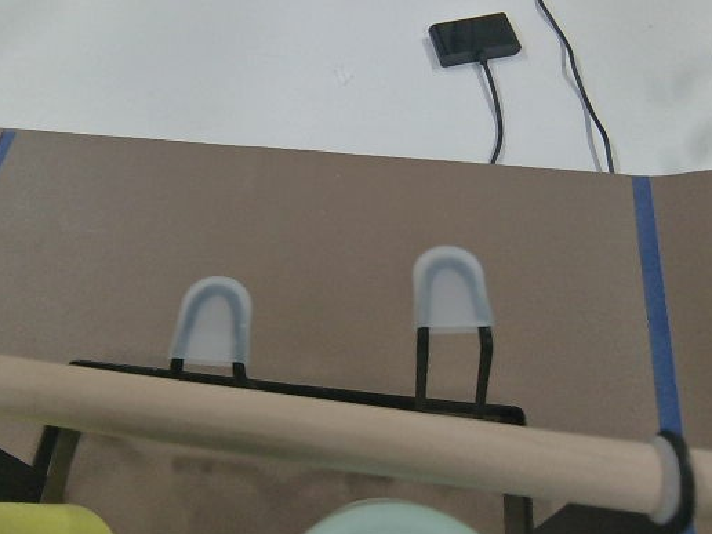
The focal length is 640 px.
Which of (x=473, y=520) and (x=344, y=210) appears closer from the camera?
(x=473, y=520)

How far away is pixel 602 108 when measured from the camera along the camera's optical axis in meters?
0.548

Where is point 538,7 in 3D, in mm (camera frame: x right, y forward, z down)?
(175, 613, -249)

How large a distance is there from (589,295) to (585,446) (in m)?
0.228

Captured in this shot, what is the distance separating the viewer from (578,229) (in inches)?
14.43

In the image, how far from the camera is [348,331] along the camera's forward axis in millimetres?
341

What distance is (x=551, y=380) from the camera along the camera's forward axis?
32.4 cm

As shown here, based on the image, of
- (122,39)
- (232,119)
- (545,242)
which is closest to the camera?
(545,242)

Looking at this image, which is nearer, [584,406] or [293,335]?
[584,406]

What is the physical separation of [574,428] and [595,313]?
6.4 centimetres

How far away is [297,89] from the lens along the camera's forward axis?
1.878 feet

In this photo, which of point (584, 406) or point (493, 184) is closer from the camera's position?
point (584, 406)

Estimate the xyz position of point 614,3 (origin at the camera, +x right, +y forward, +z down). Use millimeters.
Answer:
(248, 613, -253)

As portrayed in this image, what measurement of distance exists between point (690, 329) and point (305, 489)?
0.695 ft

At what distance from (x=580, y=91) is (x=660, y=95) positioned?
2.64 inches

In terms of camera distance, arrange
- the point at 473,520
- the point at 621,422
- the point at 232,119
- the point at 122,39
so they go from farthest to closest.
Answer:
the point at 122,39
the point at 232,119
the point at 621,422
the point at 473,520

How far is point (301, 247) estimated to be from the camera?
368 mm

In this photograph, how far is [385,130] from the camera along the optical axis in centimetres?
54.4

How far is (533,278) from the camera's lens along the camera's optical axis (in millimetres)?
353

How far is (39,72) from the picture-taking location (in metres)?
0.596

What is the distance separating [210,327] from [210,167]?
0.249m

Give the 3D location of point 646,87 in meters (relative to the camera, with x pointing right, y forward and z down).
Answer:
(0.253, 0.559, -0.156)

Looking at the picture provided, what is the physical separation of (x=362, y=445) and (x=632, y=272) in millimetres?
268
